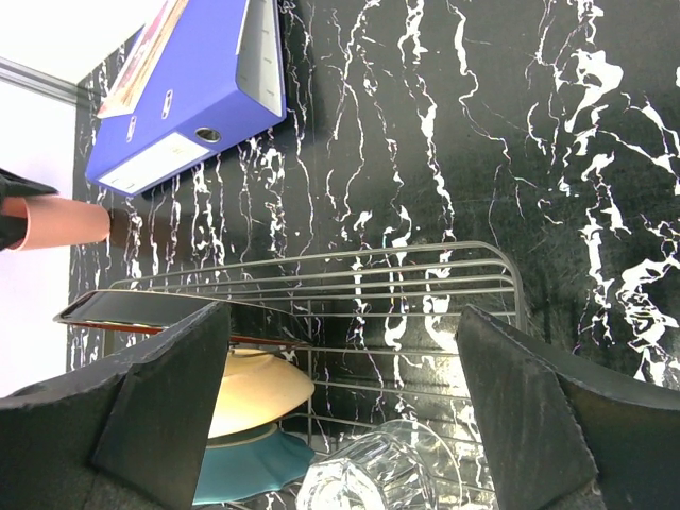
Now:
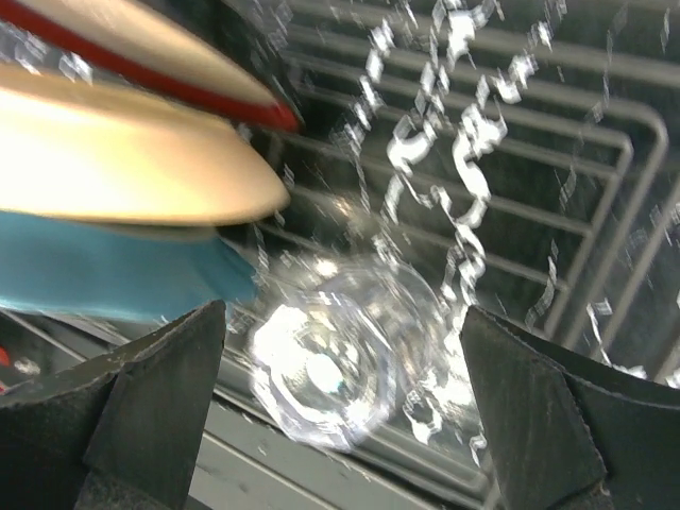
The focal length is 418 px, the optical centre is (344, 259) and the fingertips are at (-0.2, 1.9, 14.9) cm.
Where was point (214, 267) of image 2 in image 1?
[273, 456]
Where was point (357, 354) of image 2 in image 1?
[361, 509]
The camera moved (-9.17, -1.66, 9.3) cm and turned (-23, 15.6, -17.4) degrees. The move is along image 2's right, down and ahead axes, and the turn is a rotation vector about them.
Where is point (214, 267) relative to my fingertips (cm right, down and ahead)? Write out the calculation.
Same point in image 1: (273, 456)
Lens distortion: small
With the camera's turn undone = (273, 456) rotated by (23, -15.6, 17.4) degrees = (127, 239)
Parallax in x = 127 - 214 = -87 px
Pixels from centre = 127 - 344 = -217 px
Depth = (focal length · move right - pixels from centre · move ahead) / parallax = (418 · (-9.17) - (-217) · 9.3) / (-87) = (-3833.06 - (-2018.1)) / (-87) = -1814.96 / (-87) = 20.9 cm
Right of the camera = (x - centre x) · depth / focal length = (214 - 344) · 20.9 / 418 = -6.5 cm
Down from the camera = (y - centre y) · depth / focal length = (267 - 259) · 20.9 / 418 = 0.4 cm
Offset = (right, down, depth) - fingertips = (-6.5, 0.4, 20.9) - (-0.2, 1.9, 14.9) = (-6.3, -1.5, 6.0) cm
Would closing now pinch that exact spot? no
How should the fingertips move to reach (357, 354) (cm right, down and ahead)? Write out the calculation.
Same point in image 1: (361, 509)
Lens distortion: small
With the camera's turn undone = (361, 509) rotated by (23, -15.6, 17.4) degrees = (206, 302)
Parallax in x = 206 - 357 = -151 px
Pixels from centre = 206 - 344 = -138 px
Depth = (focal length · move right - pixels from centre · move ahead) / parallax = (418 · (-9.17) - (-138) · 9.3) / (-151) = (-3833.06 - (-1283.4)) / (-151) = -2549.66 / (-151) = 16.9 cm
Right of the camera = (x - centre x) · depth / focal length = (357 - 344) · 16.9 / 418 = 0.5 cm
Down from the camera = (y - centre y) · depth / focal length = (354 - 259) · 16.9 / 418 = 3.8 cm
Offset = (right, down, depth) - fingertips = (0.5, 3.8, 16.9) - (-0.2, 1.9, 14.9) = (0.7, 1.9, 2.0) cm
Would closing now pinch that exact spot? no
